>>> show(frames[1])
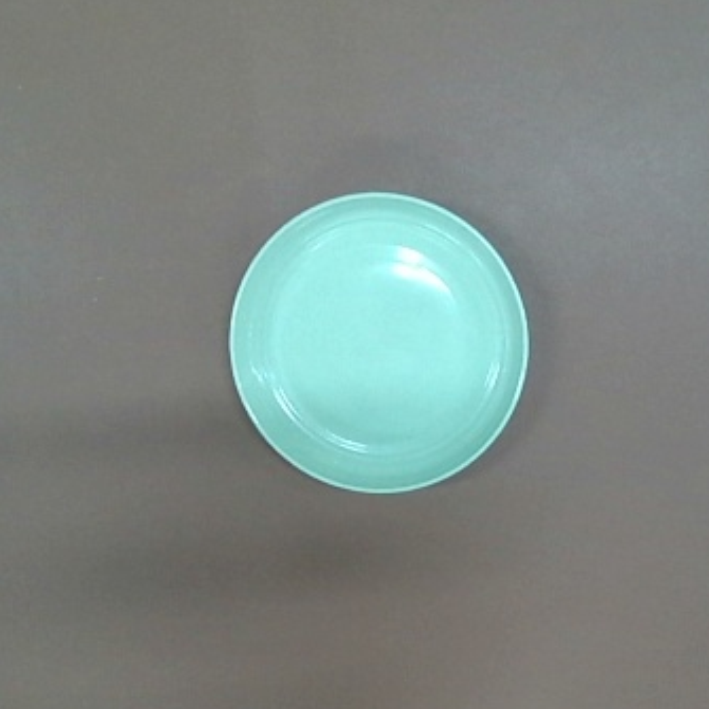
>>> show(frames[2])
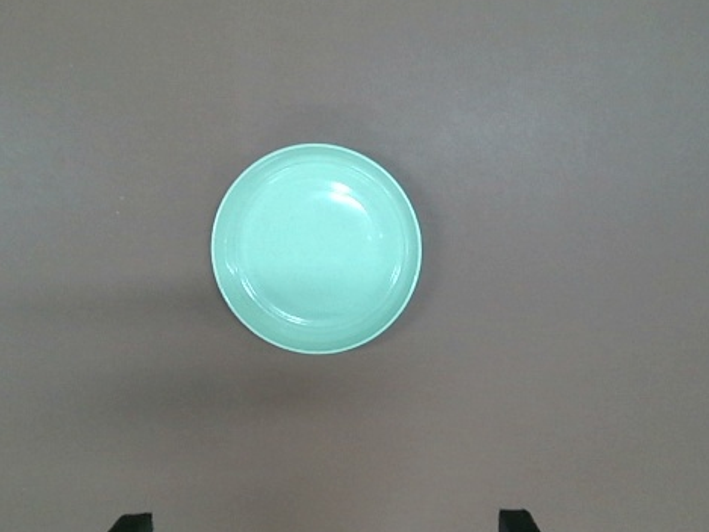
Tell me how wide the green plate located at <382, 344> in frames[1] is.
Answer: around 19.9 cm
